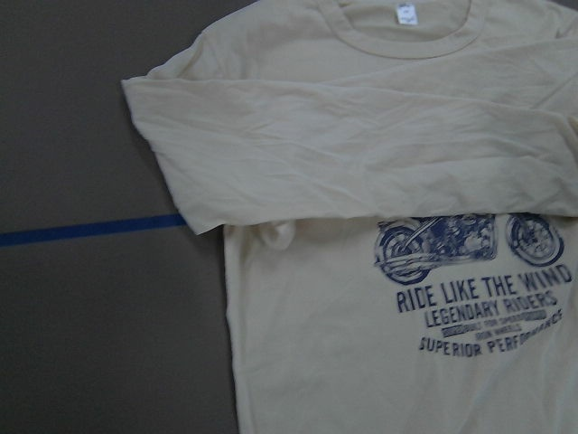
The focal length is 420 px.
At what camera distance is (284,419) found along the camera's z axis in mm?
301

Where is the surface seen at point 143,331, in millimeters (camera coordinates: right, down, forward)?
(-106, 81, 304)

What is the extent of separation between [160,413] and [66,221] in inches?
6.16

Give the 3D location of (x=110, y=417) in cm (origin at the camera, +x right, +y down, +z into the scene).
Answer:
(-12.3, 13.6, 28.8)

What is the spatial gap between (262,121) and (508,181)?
224mm

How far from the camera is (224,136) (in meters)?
0.34

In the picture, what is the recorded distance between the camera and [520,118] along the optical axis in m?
0.39

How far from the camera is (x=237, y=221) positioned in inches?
12.70

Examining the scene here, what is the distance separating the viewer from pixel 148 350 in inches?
11.87

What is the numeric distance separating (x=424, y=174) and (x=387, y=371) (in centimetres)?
16.4

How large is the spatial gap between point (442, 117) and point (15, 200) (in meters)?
0.36

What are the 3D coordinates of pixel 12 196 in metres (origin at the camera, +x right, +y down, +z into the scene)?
(-0.208, -0.017, 0.314)

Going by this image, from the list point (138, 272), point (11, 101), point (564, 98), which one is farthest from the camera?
point (564, 98)

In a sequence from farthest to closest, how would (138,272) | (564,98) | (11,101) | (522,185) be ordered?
(564,98) > (522,185) > (11,101) > (138,272)

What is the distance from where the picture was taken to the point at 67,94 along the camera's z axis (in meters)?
0.34

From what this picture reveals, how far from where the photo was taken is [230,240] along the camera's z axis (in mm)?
324

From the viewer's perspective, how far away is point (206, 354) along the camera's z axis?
0.31m

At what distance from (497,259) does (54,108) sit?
0.39m

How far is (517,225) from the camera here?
14.34 inches

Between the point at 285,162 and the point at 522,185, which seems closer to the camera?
the point at 285,162

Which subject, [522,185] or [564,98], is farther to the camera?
[564,98]

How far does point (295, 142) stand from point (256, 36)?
111 millimetres

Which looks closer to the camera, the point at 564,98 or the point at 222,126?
the point at 222,126
